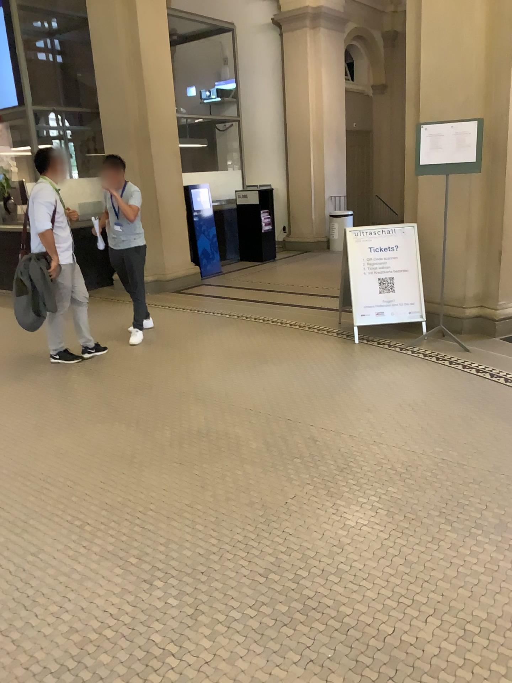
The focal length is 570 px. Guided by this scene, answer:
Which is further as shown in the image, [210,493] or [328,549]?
[210,493]

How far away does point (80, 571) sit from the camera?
2.31m

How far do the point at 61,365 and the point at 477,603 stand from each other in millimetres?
3844

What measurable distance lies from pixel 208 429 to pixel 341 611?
5.48 feet

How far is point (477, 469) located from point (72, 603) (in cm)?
199

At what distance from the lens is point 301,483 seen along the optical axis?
2.88 m

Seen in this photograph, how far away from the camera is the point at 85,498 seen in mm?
2834

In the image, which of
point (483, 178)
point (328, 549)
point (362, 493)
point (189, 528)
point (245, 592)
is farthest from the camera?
point (483, 178)

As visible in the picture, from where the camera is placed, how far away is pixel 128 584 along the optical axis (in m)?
2.22

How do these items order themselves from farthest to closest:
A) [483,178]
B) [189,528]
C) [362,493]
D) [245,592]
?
[483,178]
[362,493]
[189,528]
[245,592]

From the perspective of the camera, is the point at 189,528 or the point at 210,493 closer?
the point at 189,528

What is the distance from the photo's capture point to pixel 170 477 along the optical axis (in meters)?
2.99

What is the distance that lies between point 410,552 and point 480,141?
341 centimetres

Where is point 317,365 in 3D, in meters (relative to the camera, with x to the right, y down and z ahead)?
(0.49, 0.21, 4.57)

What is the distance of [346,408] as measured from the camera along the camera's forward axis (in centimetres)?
374

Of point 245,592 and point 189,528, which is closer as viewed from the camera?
point 245,592

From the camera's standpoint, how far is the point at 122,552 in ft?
7.91

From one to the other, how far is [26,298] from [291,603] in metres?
3.46

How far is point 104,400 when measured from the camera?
4078 mm

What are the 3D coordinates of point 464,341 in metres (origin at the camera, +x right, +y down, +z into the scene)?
(1.78, 0.02, 4.88)

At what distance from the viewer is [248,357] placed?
4.83 meters

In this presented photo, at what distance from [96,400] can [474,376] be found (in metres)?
2.75

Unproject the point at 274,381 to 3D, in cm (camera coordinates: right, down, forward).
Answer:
(13, 32, 427)
